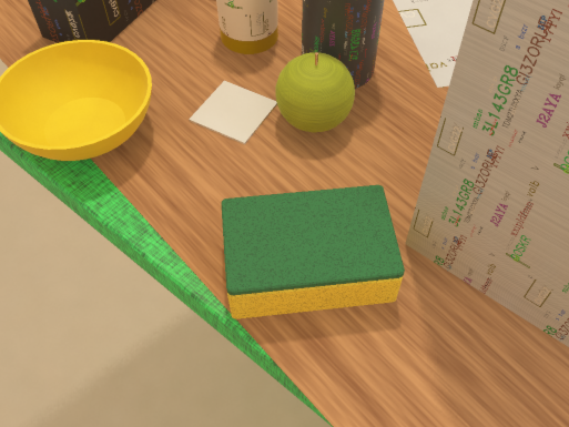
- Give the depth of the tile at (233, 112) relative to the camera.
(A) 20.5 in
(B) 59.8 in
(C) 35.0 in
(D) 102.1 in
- (A) 20.5 in
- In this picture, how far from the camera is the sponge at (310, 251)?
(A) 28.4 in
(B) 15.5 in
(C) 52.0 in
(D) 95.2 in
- (B) 15.5 in
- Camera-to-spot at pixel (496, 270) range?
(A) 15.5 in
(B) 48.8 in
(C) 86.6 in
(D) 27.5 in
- (A) 15.5 in
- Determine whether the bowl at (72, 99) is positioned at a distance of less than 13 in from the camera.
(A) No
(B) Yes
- (A) No
